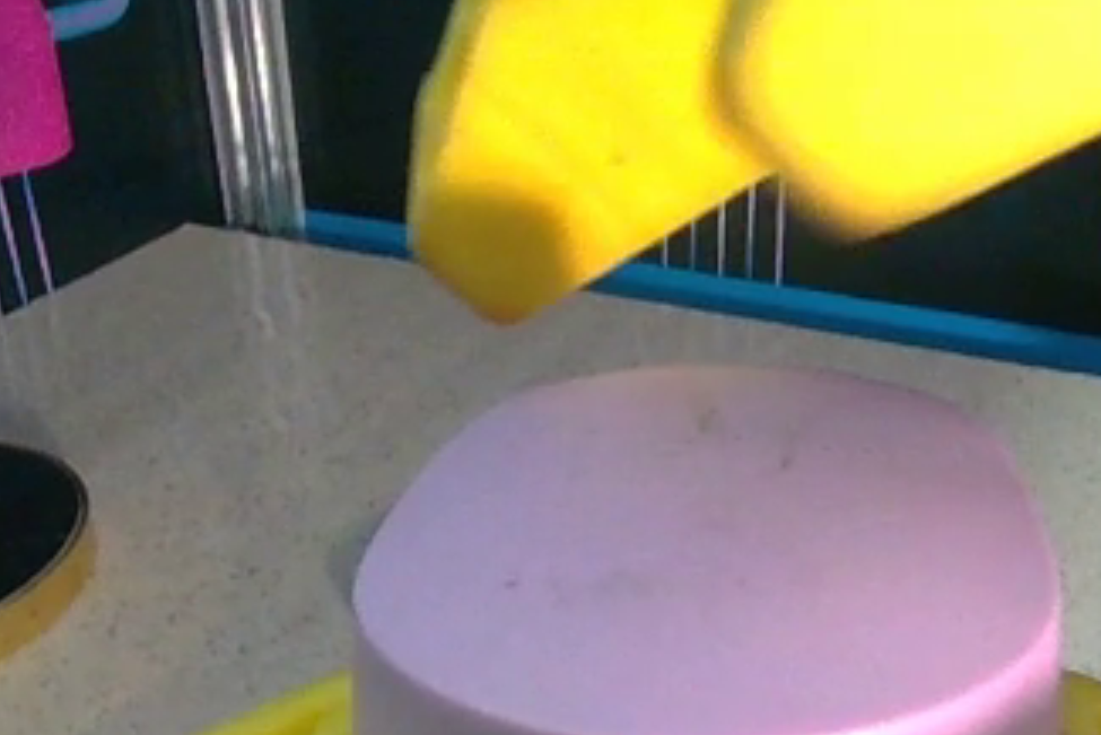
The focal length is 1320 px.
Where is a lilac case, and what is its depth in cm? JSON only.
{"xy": [709, 652], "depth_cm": 6.6}
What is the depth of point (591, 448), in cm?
8.6
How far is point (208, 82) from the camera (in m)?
0.847
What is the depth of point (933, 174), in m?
0.081
